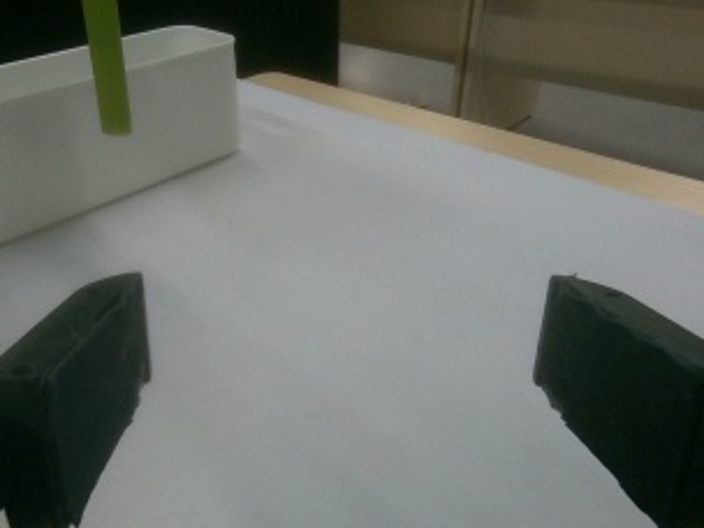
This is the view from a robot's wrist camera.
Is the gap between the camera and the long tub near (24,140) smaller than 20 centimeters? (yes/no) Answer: No
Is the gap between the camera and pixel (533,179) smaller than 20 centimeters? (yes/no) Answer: No
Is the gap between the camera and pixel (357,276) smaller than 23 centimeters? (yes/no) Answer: No
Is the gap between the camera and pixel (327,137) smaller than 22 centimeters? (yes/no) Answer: No
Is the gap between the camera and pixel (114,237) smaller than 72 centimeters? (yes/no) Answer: Yes
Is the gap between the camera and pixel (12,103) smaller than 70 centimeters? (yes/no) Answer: Yes
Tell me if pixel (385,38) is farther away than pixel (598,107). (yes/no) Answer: No
